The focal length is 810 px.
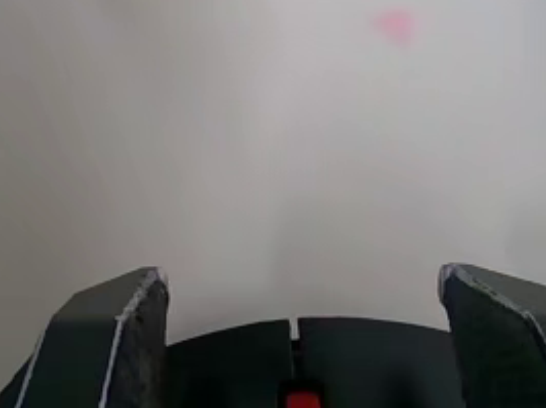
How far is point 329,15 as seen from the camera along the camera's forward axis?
0.152 meters

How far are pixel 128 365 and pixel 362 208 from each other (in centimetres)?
6.7

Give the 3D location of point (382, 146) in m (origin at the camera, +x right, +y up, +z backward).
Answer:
(0.019, 0.010, -0.141)

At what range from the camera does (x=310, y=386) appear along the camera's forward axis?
0.103 metres

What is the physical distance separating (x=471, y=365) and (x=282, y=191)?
0.053 m

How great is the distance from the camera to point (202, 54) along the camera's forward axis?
149 millimetres

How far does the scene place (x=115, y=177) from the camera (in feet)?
0.455

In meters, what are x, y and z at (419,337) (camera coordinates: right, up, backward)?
(0.019, -0.017, -0.106)

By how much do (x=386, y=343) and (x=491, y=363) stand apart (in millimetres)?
22

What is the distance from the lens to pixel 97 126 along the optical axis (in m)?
0.143

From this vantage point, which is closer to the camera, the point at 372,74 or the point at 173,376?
the point at 173,376

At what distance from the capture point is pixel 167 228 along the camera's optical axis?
135mm

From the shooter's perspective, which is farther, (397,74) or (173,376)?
(397,74)

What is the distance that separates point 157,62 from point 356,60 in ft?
0.118

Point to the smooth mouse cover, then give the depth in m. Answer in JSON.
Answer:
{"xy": [298, 372], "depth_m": 0.105}

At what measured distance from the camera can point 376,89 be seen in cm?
14.5

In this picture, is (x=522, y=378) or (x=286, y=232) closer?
(x=522, y=378)

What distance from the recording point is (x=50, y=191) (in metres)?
0.138
